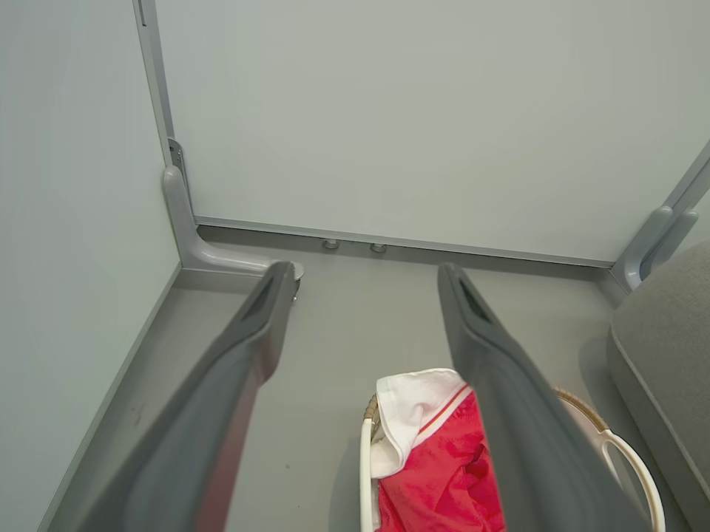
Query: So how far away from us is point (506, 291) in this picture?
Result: 81.7 centimetres
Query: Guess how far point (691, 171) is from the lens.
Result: 68.1 centimetres
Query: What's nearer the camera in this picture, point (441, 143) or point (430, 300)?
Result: Point (441, 143)
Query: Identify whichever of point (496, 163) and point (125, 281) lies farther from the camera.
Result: Point (496, 163)
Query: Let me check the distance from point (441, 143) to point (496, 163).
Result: 11.6 centimetres
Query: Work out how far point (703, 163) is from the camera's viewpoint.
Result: 67.0 centimetres
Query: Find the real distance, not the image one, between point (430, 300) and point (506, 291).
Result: 19.4 centimetres
